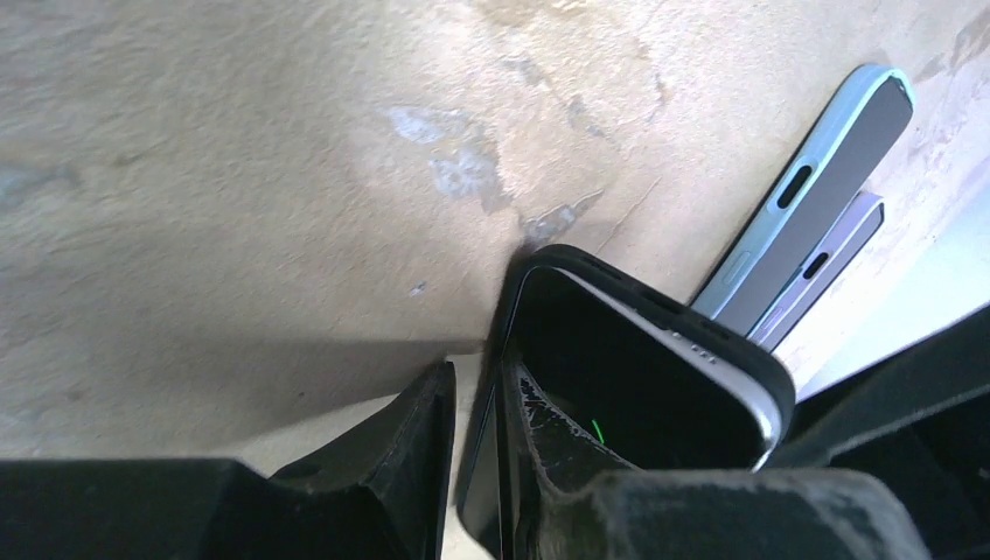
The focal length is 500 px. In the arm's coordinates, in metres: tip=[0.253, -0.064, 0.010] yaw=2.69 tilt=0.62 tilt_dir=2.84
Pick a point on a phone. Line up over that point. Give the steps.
Phone: at (860, 125)
Where the gripper would land: (465, 356)
Error right in the image: about 0.183 m
Error up in the image: about 0.032 m
Image right, in the arm's axes = (cos(yaw), sin(yaw)) = (cos(2.69), sin(2.69)) = (-0.900, 0.436)
Image up, in the arm's axes = (-sin(yaw), cos(yaw)) = (-0.436, -0.900)
Move = error right * image right + error up * image up = 0.183 * (-0.900, 0.436) + 0.032 * (-0.436, -0.900) = (-0.179, 0.051) m
Target = tip + move = (0.253, -0.064) + (-0.179, 0.051) = (0.074, -0.013) m
Length of the move = sqrt((-0.179)^2 + 0.051^2) = 0.186 m
Lined up to begin with (within 0.02 m)? 0.186 >= 0.02, so no
